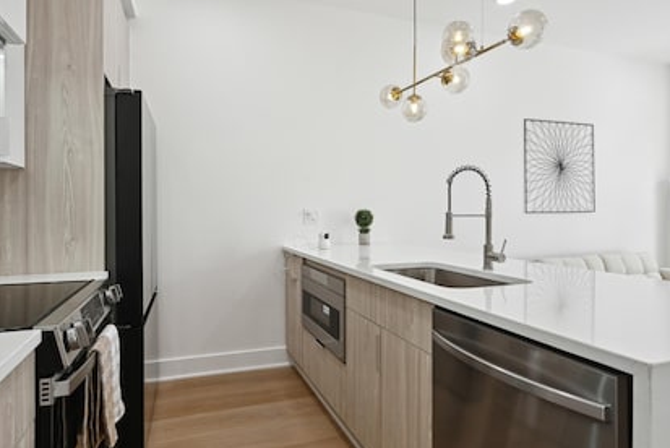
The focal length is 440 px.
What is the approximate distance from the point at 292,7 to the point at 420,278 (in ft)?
7.75

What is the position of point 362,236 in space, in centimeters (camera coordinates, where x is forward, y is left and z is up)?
(309, -19, -9)

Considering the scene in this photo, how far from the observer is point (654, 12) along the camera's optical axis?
3675mm

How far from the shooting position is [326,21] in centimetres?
346

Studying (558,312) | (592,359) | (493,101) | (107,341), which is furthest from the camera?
(493,101)

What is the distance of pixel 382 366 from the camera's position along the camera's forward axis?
1726mm

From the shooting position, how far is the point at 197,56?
3082mm

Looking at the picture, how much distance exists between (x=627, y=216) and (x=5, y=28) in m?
5.25

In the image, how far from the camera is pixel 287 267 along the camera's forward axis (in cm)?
320

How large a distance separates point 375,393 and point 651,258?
4.05 m

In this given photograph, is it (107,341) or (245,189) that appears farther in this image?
(245,189)

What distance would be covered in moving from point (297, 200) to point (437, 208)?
4.13 ft

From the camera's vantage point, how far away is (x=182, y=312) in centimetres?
302

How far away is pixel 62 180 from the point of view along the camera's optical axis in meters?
1.84

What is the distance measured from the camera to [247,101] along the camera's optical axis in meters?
3.21

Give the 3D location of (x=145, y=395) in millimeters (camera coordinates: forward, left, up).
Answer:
(2036, 904, -813)

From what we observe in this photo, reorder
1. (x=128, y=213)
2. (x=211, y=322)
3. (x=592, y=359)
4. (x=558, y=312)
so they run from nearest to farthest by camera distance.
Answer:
1. (x=592, y=359)
2. (x=558, y=312)
3. (x=128, y=213)
4. (x=211, y=322)

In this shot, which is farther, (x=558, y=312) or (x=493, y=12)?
(x=493, y=12)

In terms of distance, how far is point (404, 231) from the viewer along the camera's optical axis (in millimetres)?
3692

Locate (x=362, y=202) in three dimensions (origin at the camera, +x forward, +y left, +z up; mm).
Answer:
(3534, -217, 176)

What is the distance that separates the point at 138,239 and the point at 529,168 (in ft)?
11.8

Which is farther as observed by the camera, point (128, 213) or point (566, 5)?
point (566, 5)

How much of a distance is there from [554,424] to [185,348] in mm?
2607
